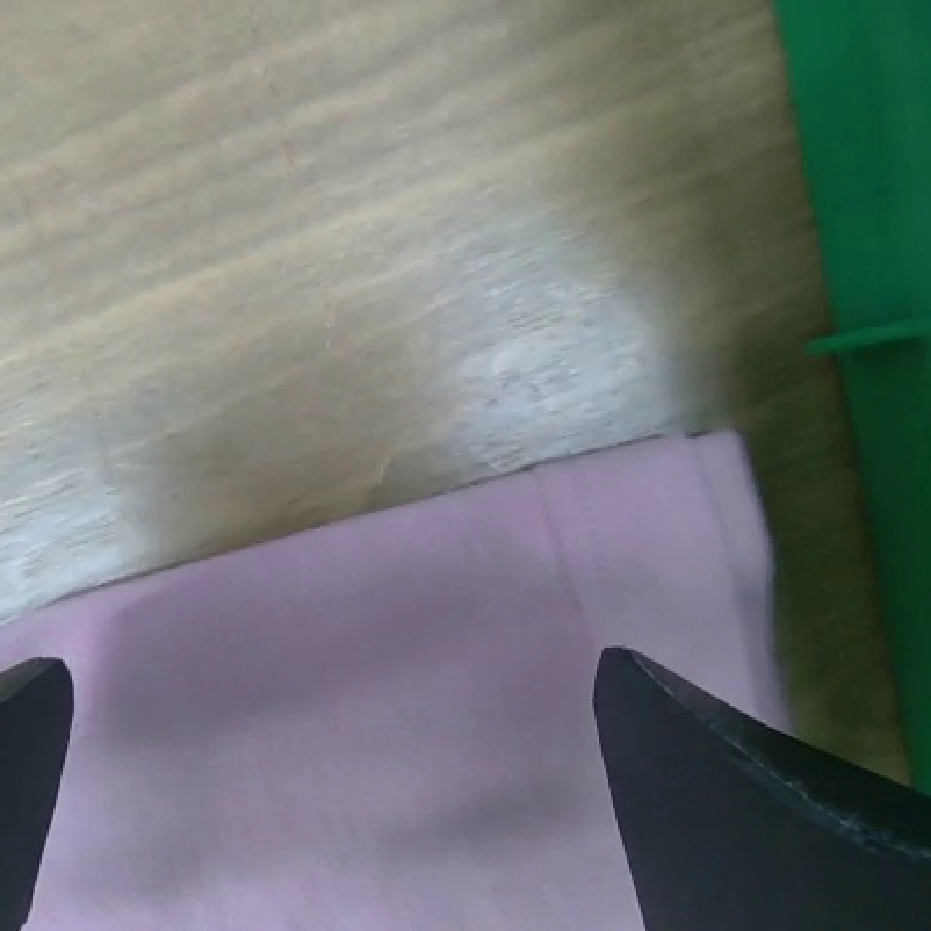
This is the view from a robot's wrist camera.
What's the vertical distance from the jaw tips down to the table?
0.021 m
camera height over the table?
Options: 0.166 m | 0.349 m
0.166 m
